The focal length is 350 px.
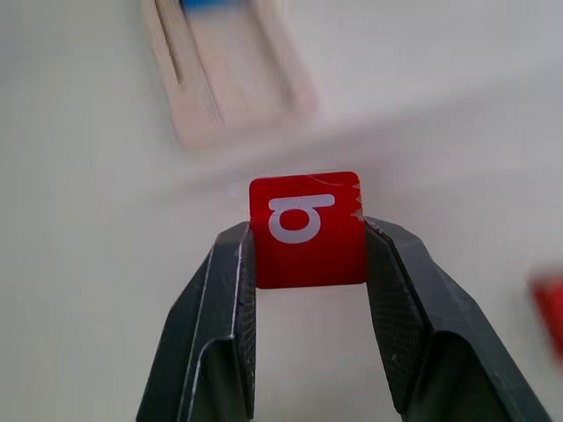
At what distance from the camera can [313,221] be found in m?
0.10

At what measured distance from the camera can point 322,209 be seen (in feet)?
0.31

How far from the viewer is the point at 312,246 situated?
9.4cm

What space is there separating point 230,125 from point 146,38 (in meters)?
0.06

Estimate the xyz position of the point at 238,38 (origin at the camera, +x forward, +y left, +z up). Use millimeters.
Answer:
(155, 18, 77)

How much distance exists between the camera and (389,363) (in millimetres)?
74

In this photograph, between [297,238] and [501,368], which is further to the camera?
[297,238]

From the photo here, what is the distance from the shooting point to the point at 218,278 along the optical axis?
0.07m

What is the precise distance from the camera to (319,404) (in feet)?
0.25

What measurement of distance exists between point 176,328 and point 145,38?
14.4cm

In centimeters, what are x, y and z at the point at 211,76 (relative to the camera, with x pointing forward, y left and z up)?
(14.8, 2.8, 5.8)

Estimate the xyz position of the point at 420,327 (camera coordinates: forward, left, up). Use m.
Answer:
(0.059, -0.024, -0.020)

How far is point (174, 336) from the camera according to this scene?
61mm

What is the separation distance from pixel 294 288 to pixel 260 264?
1.5 cm

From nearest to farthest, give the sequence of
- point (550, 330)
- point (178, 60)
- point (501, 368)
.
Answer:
point (501, 368), point (550, 330), point (178, 60)

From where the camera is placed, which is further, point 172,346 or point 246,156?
point 246,156

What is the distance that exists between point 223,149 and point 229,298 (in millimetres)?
85

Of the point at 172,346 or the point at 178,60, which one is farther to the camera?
the point at 178,60

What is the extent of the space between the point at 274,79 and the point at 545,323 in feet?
0.44

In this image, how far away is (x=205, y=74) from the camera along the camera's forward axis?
0.487 feet

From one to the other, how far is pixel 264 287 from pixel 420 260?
4.4 cm

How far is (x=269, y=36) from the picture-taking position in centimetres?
15.4

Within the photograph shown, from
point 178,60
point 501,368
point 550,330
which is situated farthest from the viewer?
point 178,60
